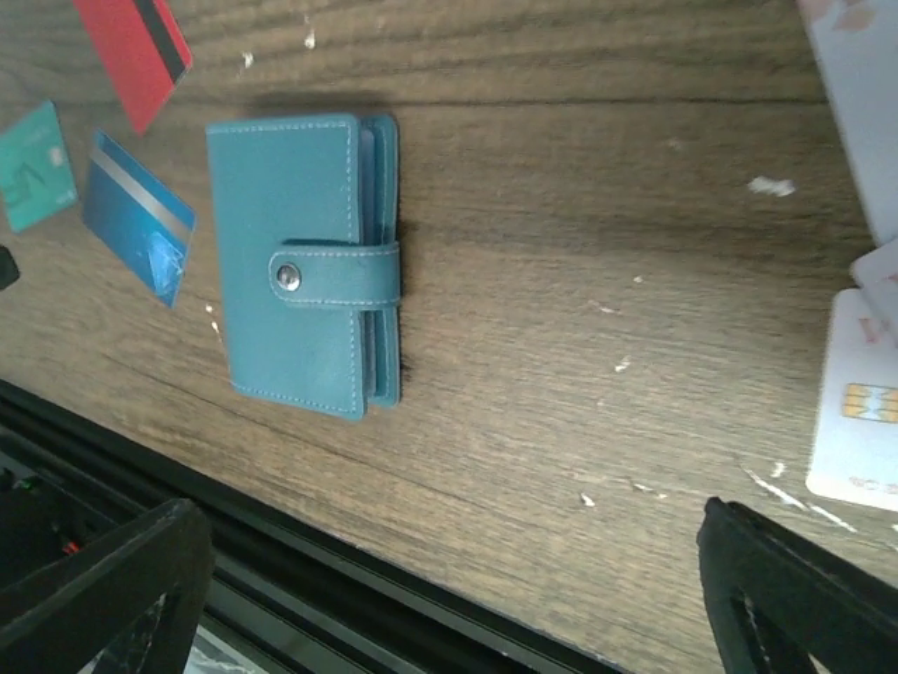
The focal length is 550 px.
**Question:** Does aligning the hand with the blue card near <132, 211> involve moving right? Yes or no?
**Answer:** No.

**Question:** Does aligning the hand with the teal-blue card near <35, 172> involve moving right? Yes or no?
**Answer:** No.

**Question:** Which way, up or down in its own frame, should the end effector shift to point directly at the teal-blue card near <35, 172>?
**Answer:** Up.

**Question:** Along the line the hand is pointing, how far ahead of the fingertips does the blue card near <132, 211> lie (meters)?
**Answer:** 0.199m.

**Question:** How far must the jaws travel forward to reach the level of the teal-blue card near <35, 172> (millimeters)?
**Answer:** 248mm.

